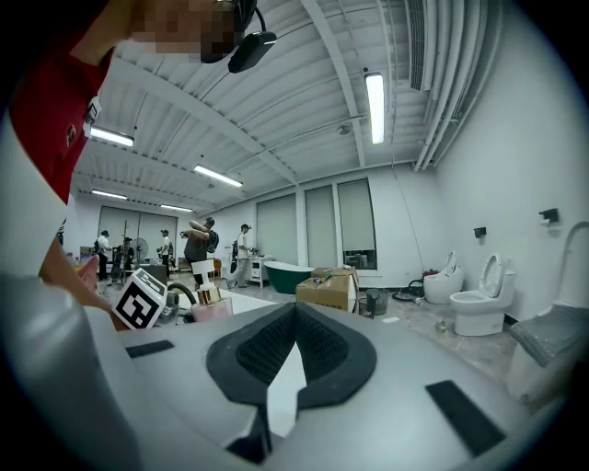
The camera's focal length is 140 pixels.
Pixel 311,142 appears at a camera distance of 2.4 metres.
The bottle near 211,309 appears at a camera distance of 0.2 metres.
Pixel 405,199 appears at a camera distance of 2.6 metres.
Pixel 399,141 appears at a camera distance of 2.1 metres.
Pixel 386,250 appears at a camera distance of 2.7 metres.
Pixel 212,298 appears at a camera distance of 0.2 metres.
